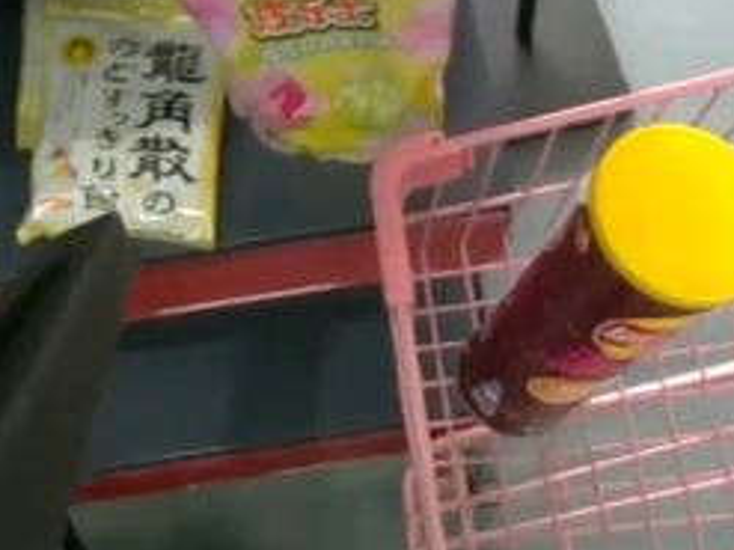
What is the depth value of the snack bags at (227, 40)?
Somewhere near 59.2 centimetres.
How far off is the cart can at (622, 283) from whoever took this picture?
Around 31.7 centimetres.
How far does the camera sit from pixel (245, 417)?
About 101.4 centimetres.
Distance of pixel (319, 474) from the lens?
111.2 centimetres or so.
Not the pixel distance, the real one: how far is the cart can at (622, 283) from the snack bags at (227, 40)?
That's roughly 35.2 centimetres.
Distance of pixel (358, 75) from the lens?
Estimated at 60.3 centimetres.
